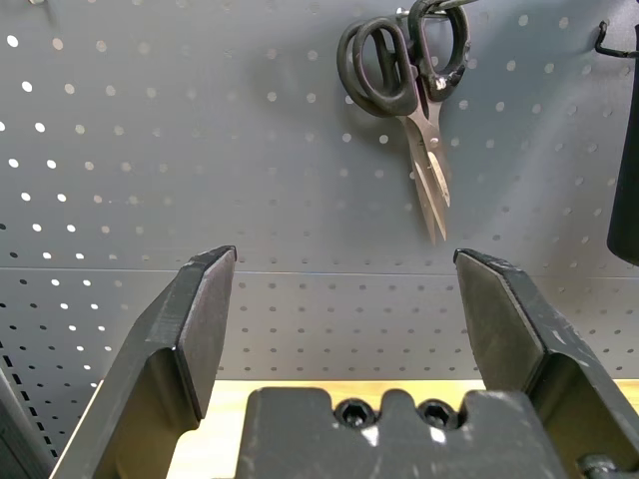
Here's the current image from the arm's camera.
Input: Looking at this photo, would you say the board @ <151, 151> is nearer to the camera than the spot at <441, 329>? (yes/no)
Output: Yes
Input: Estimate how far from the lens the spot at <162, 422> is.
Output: About 7.9 centimetres
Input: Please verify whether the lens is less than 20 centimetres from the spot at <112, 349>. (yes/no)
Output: No
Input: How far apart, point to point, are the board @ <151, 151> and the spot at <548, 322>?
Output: About 24.1 centimetres
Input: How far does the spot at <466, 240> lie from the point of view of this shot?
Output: About 29.6 centimetres
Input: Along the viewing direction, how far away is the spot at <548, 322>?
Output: About 8.2 centimetres
